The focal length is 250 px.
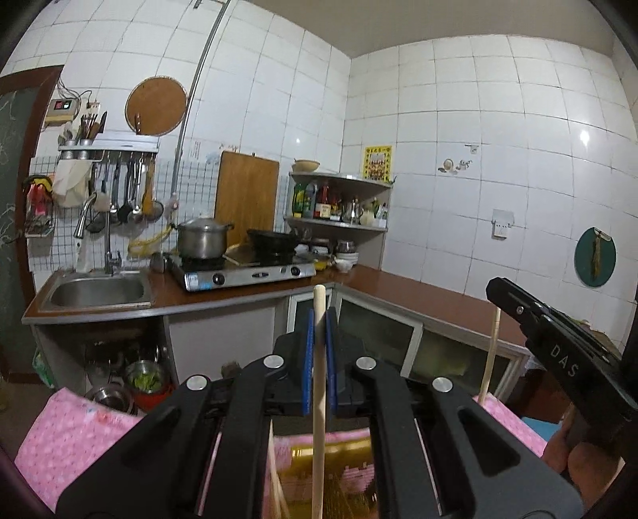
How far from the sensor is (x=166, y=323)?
0.768 meters

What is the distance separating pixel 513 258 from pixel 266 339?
1.501 meters

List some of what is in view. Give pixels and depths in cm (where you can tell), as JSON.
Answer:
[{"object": "pale wooden chopstick", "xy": [319, 383], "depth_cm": 10.9}, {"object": "steel sink", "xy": [95, 292]}, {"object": "wall rack", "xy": [119, 191], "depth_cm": 91.9}, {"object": "brown L-shaped counter", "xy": [418, 292], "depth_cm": 134.6}, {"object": "stove", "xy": [247, 273], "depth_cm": 106.2}, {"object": "pot", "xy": [203, 237], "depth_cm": 99.4}]

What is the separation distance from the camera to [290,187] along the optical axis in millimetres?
1759

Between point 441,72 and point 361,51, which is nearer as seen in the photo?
point 441,72

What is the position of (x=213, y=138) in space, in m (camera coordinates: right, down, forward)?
(-0.634, -0.694, 1.265)

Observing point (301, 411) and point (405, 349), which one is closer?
point (301, 411)

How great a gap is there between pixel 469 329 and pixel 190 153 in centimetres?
166.3

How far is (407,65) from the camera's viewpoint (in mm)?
1494

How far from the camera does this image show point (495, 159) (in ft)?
3.833

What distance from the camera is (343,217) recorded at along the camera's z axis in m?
1.708

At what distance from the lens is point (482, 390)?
149mm

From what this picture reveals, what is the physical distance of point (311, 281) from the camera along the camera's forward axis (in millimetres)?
1325

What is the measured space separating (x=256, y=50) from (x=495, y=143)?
1.726 m

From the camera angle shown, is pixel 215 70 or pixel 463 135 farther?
pixel 463 135

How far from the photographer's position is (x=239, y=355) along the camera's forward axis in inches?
43.26

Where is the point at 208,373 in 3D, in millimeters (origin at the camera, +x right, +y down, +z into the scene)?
(-522, 559, 983)

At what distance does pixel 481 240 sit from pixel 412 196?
1.900 ft
